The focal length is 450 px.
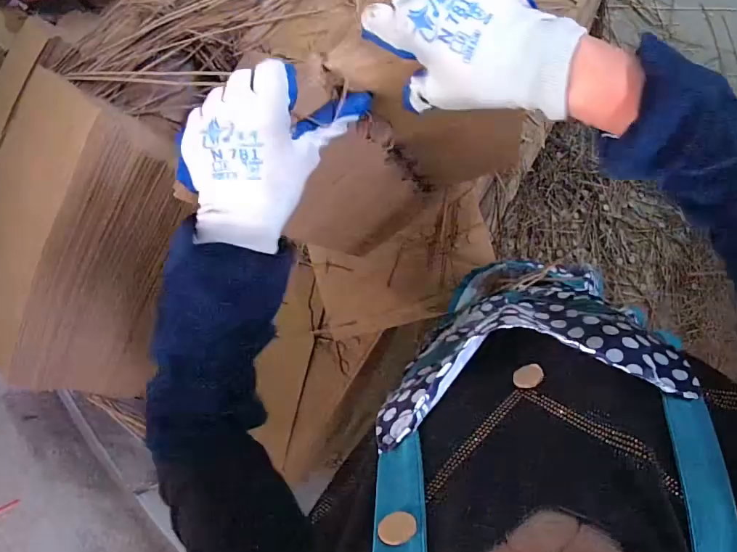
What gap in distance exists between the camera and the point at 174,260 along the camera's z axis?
298mm

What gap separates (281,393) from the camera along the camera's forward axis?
722 millimetres

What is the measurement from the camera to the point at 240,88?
0.26 meters

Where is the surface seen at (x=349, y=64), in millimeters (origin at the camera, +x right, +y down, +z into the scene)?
(-11, -137, 264)

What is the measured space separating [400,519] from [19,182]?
706 millimetres

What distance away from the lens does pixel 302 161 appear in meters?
0.29

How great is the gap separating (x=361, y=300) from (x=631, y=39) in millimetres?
1224

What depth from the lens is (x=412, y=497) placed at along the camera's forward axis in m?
0.22

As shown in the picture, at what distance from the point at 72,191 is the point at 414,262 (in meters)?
0.52

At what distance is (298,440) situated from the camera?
0.71 meters

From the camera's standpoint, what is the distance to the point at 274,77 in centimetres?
26.1

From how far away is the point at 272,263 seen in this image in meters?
0.32

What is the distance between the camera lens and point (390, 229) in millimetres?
597

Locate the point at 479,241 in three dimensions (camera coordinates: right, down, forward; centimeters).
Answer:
(15.5, -4.9, 61.5)

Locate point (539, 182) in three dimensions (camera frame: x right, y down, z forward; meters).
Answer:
(0.491, -0.277, 1.207)
